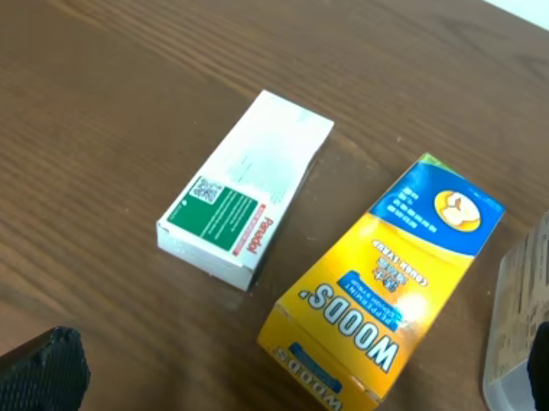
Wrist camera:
### Depth reading at the yellow box? (Unit: cm)
19.8cm.

### width of the yellow box? (Unit: cm)
5.4cm.

